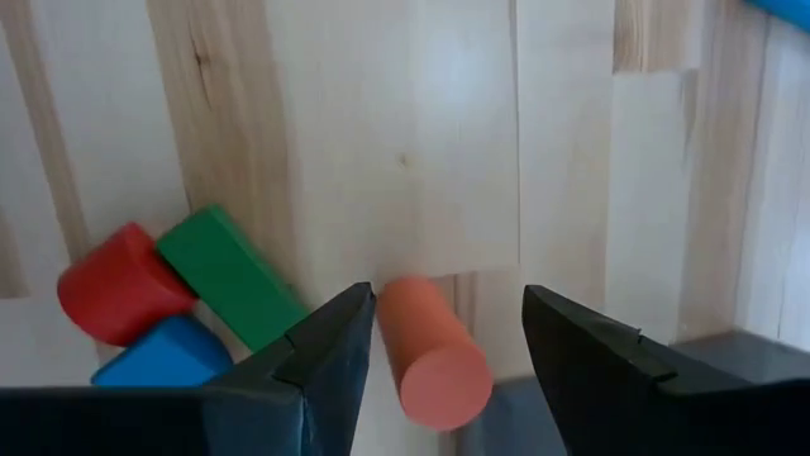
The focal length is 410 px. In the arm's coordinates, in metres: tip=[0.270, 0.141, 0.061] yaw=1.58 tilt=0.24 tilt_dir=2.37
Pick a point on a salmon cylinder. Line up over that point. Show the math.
Salmon cylinder: pixel (432, 352)
Where the gripper would land: (408, 244)
Error right in the image ~ -0.002 m
Error up in the image ~ -0.020 m
Image right, in the arm's axes = (cos(yaw), sin(yaw)) = (cos(1.58), sin(1.58)) = (-0.009, 1.000)
Image up, in the arm's axes = (-sin(yaw), cos(yaw)) = (-1.000, -0.009)
Move = error right * image right + error up * image up = -0.002 * (-0.009, 1.000) + (-0.020) * (-1.000, -0.009) = (0.020, -0.002) m
Goal = tip + move = (0.270, 0.141) + (0.020, -0.002) = (0.290, 0.139) m
Distance to move = sqrt(0.020**2 + (-0.002)**2) = 0.02010 m
Lined up already (within 0.02 m)? 0.02010 >= 0.02, so no
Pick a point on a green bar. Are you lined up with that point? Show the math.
Green bar: pixel (234, 279)
Where the gripper would land: (408, 244)
Error right in the image ~ -0.067 m
Error up in the image ~ -0.007 m
Image right, in the arm's axes = (cos(yaw), sin(yaw)) = (cos(1.58), sin(1.58)) = (-0.009, 1.000)
Image up, in the arm's axes = (-sin(yaw), cos(yaw)) = (-1.000, -0.009)
Move = error right * image right + error up * image up = -0.067 * (-0.009, 1.000) + (-0.007) * (-1.000, -0.009) = (0.008, -0.067) m
Goal = tip + move = (0.270, 0.141) + (0.008, -0.067) = (0.278, 0.074) m
Distance to move = sqrt(0.008**2 + (-0.067)**2) = 0.067 m
Lined up (within 0.02 m)? 0.067 >= 0.02, so no
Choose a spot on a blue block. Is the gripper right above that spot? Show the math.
Blue block: pixel (165, 359)
Where the gripper would land: (408, 244)
Error right in the image ~ -0.089 m
Error up in the image ~ -0.032 m
Image right, in the arm's axes = (cos(yaw), sin(yaw)) = (cos(1.58), sin(1.58)) = (-0.009, 1.000)
Image up, in the arm's axes = (-sin(yaw), cos(yaw)) = (-1.000, -0.009)
Move = error right * image right + error up * image up = -0.089 * (-0.009, 1.000) + (-0.032) * (-1.000, -0.009) = (0.033, -0.089) m
Goal = tip + move = (0.270, 0.141) + (0.033, -0.089) = (0.303, 0.052) m
Distance to move = sqrt(0.033**2 + (-0.089)**2) = 0.095 m
Lined up (within 0.02 m)? 0.095 >= 0.02, so no
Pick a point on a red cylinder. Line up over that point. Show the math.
Red cylinder: pixel (114, 285)
Where the gripper would land: (408, 244)
Error right in the image ~ -0.104 m
Error up in the image ~ -0.006 m
Image right, in the arm's axes = (cos(yaw), sin(yaw)) = (cos(1.58), sin(1.58)) = (-0.009, 1.000)
Image up, in the arm's axes = (-sin(yaw), cos(yaw)) = (-1.000, -0.009)
Move = error right * image right + error up * image up = -0.104 * (-0.009, 1.000) + (-0.006) * (-1.000, -0.009) = (0.007, -0.104) m
Goal = tip + move = (0.270, 0.141) + (0.007, -0.104) = (0.277, 0.037) m
Distance to move = sqrt(0.007**2 + (-0.104)**2) = 0.104 m
Lined up already (within 0.02 m)? 0.104 >= 0.02, so no
